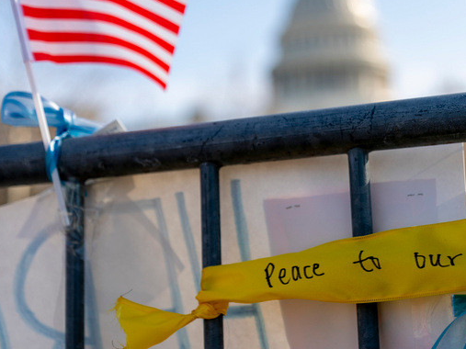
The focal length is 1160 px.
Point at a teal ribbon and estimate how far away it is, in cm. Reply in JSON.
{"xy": [54, 118], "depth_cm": 85.8}
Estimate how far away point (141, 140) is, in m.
0.807
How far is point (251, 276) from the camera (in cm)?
77.5
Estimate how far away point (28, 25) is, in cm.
90.6
